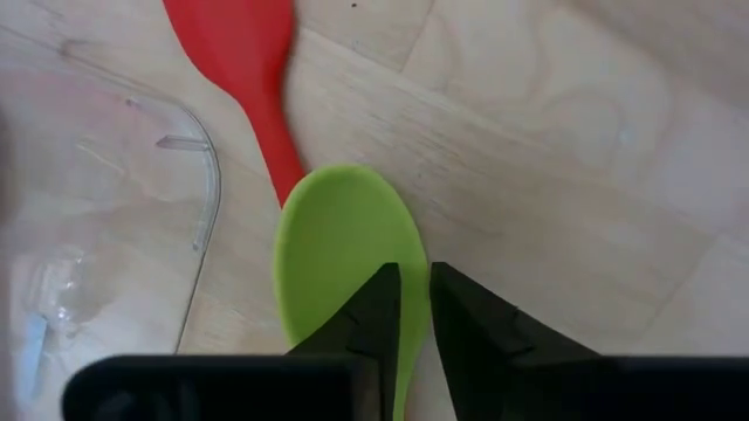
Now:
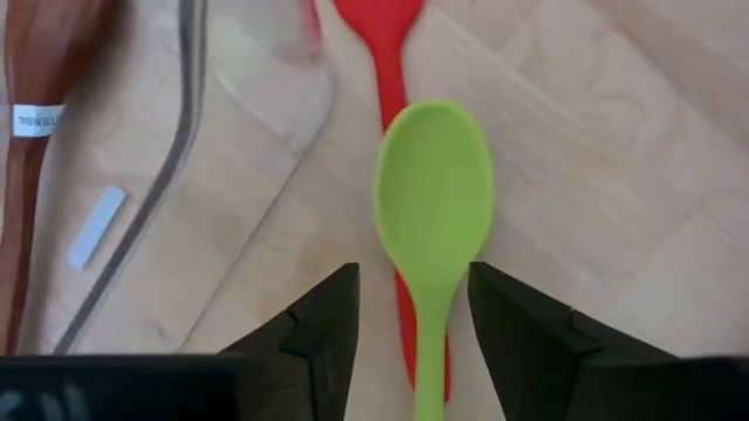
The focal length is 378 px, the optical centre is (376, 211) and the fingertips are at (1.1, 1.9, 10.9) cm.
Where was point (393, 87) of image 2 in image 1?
[281, 152]
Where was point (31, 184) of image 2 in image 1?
out of view
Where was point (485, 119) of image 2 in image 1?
[405, 166]
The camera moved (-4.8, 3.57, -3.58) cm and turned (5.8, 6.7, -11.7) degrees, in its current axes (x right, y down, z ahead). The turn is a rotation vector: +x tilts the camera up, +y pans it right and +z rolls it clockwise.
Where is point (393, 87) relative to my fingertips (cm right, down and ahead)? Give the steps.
Match in image 1: (281, 152)
Lens distortion: small
Without the rotation = (281, 152) rotated by (-5.8, -6.7, 11.7) degrees = (245, 166)
Shift in x = 245 - 393 = -148 px
Pixels from centre = 245 - 376 = -131 px
Depth = (focal length * move right - pixels from centre * move ahead) / shift = (378 * (-4.8) - (-131) * (-3.58)) / (-148) = (-1814.4 - 468.98) / (-148) = -2283.38 / (-148) = 15.4 cm
Right of the camera = (x - centre x) * depth / focal length = (393 - 376) * 15.4 / 378 = 0.7 cm
Down from the camera = (y - centre y) * depth / focal length = (87 - 211) * 15.4 / 378 = -5.1 cm
Offset = (right, down, depth) - fingertips = (0.7, -5.1, 15.4) - (1.1, 1.9, 10.9) = (-0.4, -7.0, 4.5) cm
Between the fingers? no
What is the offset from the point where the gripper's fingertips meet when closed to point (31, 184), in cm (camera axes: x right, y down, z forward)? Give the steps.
Match in image 1: out of view, so can't triangulate
Estimated depth: about 16.3 cm
Right of the camera: about -15.2 cm
Down from the camera: about -1.2 cm
Offset = (right, down, depth) - fingertips = (-15.2, -1.2, 16.3) - (1.1, 1.9, 10.9) = (-16.3, -3.1, 5.4) cm
Between the fingers? no
